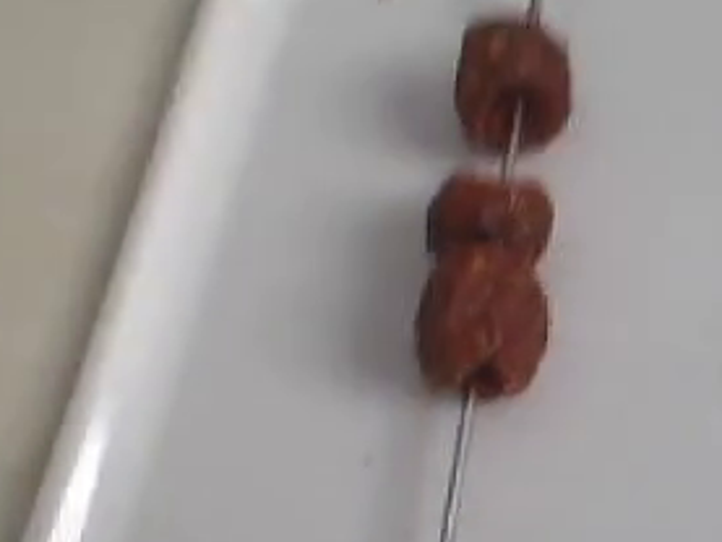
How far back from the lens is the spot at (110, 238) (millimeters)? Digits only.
289

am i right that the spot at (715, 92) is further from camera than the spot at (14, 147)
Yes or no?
no

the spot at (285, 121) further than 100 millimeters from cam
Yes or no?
yes

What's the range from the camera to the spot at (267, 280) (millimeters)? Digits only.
269

